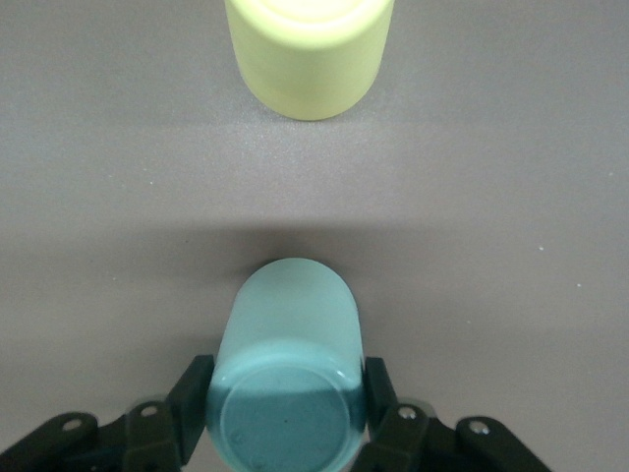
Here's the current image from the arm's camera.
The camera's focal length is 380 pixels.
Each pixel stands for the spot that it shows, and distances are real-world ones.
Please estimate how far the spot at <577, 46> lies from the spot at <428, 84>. Approximately 3.1 inches
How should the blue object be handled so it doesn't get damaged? Grip its sides gently, without squeezing hard.
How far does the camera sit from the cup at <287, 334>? Approximately 5.4 inches
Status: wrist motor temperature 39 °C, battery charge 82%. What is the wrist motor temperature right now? The wrist motor temperature is 39 °C.
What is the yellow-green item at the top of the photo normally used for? It looks like a cup, which is normally used for holding drinks.
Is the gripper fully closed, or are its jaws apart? Open, with the jaws apart.
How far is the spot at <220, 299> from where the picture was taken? Approximately 8.2 inches
